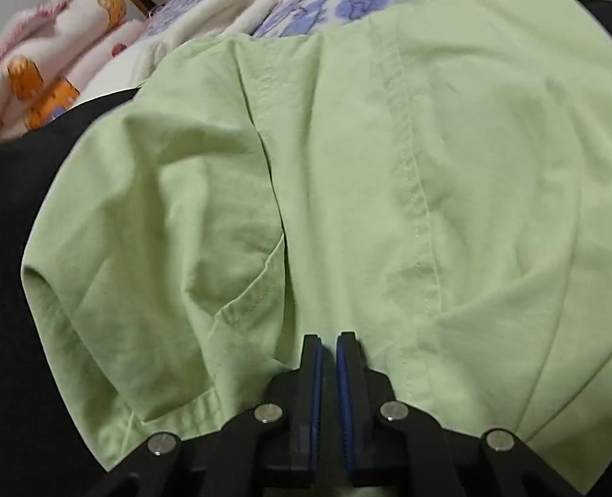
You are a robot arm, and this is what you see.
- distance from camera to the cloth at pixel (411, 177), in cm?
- Close to 13.7 cm.
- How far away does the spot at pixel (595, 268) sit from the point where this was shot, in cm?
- 8.7 cm, roughly.
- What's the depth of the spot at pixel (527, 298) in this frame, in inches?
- The depth is 3.7 in.
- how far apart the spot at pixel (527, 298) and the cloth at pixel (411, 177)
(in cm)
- I'd say 6.8 cm.
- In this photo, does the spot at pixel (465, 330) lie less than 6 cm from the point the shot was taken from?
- Nope
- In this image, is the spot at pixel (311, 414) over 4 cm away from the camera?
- Yep
